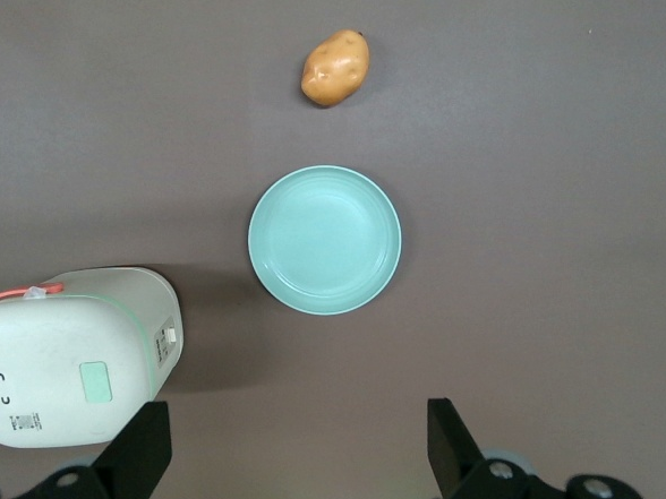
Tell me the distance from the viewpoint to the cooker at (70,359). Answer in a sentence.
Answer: Measured from the camera, the cooker at (70,359) is 42.8 centimeters away.
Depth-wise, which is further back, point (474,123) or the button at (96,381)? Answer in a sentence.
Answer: Of point (474,123) and the button at (96,381), the one with the larger depth is point (474,123).
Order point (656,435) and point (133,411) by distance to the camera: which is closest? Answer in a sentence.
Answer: Of point (133,411) and point (656,435), the one nearer the lens is point (133,411).
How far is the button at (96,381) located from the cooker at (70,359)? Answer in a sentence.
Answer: Between the button at (96,381) and the cooker at (70,359), the distance is 3.4 centimeters.
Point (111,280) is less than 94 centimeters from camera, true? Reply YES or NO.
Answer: YES.
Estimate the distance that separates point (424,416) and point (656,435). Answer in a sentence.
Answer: The Euclidean distance from point (424,416) to point (656,435) measures 36.2 centimeters.
